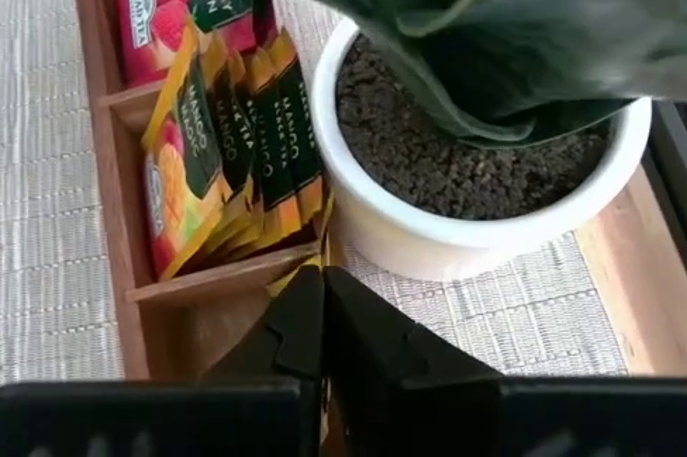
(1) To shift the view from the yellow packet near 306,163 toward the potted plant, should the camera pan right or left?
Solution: right
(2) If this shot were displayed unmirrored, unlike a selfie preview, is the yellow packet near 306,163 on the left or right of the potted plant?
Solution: left
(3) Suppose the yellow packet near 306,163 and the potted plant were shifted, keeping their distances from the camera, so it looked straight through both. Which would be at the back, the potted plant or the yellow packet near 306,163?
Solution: the yellow packet
